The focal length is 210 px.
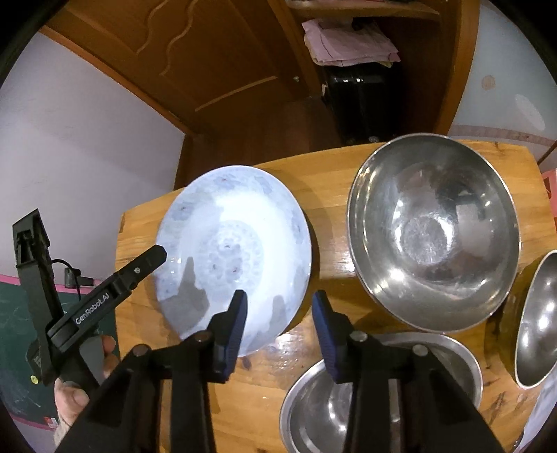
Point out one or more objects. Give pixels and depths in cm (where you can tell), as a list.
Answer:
- green board [14, 314]
- large steel bowl [432, 237]: 12.0 cm
- pale blue patterned plate [237, 223]: 20.5 cm

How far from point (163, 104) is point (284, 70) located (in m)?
0.730

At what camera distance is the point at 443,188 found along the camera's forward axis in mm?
104

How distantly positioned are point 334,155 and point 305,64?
3.212 feet

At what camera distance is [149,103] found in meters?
0.879

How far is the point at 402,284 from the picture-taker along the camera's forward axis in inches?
4.14

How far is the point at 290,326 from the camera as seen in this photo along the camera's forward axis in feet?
0.573

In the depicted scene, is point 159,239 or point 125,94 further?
point 125,94

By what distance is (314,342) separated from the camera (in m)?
0.164

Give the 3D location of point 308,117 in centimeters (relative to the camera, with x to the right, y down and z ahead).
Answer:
(15.6, -64.5, 98.2)

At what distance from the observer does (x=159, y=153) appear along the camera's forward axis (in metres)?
1.018

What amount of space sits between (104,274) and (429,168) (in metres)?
1.025

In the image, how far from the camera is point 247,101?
103.1 centimetres

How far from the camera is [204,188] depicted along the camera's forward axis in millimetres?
209

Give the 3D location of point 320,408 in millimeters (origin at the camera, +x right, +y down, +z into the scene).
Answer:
(33, 133, 127)

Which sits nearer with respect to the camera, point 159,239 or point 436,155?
point 436,155

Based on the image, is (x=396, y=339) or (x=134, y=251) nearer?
(x=396, y=339)

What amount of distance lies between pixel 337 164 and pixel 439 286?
0.457 feet
